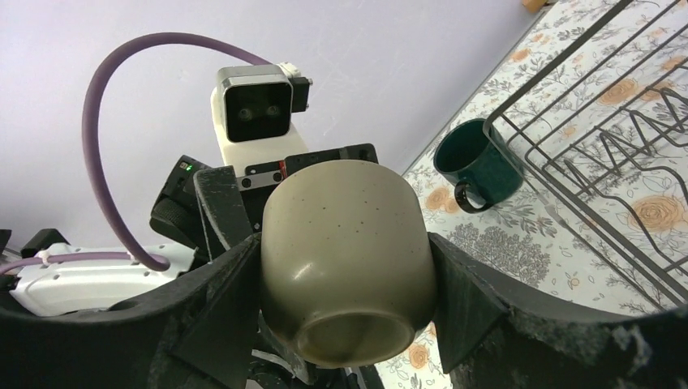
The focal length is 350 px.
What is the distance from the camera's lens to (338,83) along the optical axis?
2.196ft

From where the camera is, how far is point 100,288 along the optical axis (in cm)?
32.9

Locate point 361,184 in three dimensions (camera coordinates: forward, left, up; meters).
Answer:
(0.120, -0.005, 0.005)

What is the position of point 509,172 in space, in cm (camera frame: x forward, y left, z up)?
(43.6, -20.3, 3.3)

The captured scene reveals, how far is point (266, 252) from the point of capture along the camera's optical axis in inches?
4.51

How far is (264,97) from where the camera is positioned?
215 millimetres

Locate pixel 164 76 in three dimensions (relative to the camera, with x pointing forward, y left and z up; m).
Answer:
(0.590, 0.310, 0.207)

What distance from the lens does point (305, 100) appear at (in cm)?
23.1

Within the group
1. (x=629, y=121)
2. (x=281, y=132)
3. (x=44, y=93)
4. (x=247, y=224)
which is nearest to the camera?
(x=247, y=224)

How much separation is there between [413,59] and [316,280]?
2.217 feet

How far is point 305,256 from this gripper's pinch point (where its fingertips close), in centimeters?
4.8

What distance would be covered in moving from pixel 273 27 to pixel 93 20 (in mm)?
275

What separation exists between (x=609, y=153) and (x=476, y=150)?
15.4 centimetres

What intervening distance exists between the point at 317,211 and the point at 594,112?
46.3cm

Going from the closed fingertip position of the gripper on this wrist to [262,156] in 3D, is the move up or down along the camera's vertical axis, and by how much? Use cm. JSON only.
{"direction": "up", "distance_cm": 4.6}

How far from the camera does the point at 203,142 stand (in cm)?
64.5

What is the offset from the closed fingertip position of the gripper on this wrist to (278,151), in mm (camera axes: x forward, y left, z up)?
(86, 45, 50)

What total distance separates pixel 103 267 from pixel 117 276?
24mm

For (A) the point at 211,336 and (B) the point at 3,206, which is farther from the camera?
(B) the point at 3,206

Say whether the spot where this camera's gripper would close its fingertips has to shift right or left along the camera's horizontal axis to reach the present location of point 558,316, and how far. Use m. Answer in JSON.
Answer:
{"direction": "right", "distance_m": 0.038}

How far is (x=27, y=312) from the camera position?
33.6cm

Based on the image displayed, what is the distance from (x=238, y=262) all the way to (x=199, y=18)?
23.55 inches

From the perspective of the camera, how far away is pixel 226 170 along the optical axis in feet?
0.649

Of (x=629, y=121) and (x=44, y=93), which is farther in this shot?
(x=44, y=93)

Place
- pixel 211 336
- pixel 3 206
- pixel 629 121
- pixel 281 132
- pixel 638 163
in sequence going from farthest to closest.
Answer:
1. pixel 3 206
2. pixel 629 121
3. pixel 638 163
4. pixel 281 132
5. pixel 211 336

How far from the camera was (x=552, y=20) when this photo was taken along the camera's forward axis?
60.1 cm

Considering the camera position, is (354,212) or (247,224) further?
(247,224)
